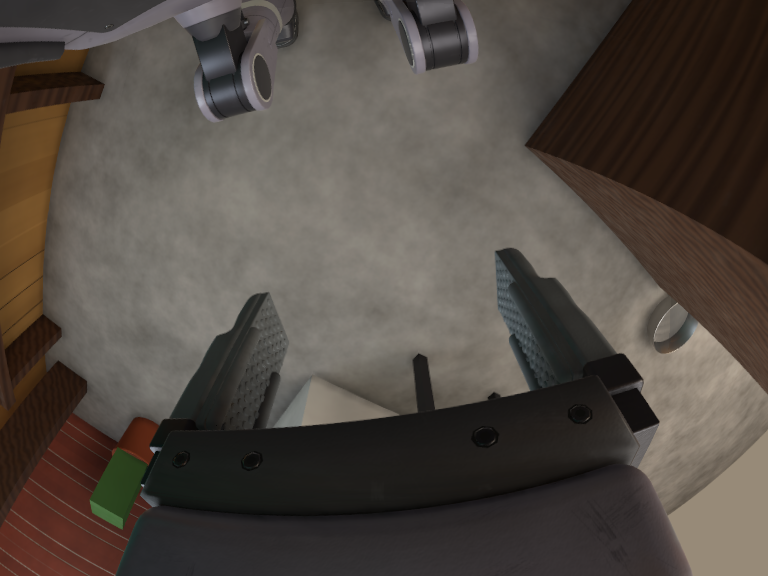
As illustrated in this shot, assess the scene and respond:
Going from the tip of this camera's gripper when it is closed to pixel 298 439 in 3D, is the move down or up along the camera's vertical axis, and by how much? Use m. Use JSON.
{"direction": "down", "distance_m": 0.024}

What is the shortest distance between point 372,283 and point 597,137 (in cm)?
72.5

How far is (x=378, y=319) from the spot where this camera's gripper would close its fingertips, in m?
0.992

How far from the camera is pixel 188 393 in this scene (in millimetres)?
97

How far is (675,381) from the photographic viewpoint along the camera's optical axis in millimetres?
1341

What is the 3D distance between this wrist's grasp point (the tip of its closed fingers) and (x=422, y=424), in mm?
93

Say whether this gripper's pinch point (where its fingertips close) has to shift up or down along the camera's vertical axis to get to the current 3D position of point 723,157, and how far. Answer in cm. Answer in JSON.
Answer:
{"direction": "up", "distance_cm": 17.3}

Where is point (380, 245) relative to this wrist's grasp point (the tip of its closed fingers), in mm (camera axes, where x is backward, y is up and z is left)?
(-869, 125, 10)

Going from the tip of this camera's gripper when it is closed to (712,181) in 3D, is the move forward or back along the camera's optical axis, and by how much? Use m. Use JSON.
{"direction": "forward", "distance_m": 0.160}

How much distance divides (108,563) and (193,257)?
157.5cm

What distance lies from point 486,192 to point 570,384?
0.960 meters

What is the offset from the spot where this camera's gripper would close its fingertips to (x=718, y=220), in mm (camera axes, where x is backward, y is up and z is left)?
(-139, 83, -388)

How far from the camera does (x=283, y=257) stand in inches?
40.86

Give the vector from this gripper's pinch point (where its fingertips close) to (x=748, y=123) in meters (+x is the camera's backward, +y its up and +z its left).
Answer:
(-0.115, 0.219, -0.475)

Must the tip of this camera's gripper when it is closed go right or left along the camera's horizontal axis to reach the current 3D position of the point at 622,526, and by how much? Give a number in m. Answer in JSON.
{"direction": "right", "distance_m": 0.032}

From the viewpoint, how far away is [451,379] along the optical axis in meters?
1.266

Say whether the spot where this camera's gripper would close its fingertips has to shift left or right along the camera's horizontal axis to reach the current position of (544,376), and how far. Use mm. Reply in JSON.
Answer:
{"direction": "right", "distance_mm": 47}

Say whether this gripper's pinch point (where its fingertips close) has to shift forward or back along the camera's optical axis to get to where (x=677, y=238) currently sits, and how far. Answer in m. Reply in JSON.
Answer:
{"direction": "forward", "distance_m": 0.296}

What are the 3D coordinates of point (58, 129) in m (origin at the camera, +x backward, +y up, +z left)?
(-0.772, 0.517, 1.061)

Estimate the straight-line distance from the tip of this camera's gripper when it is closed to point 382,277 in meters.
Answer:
0.918
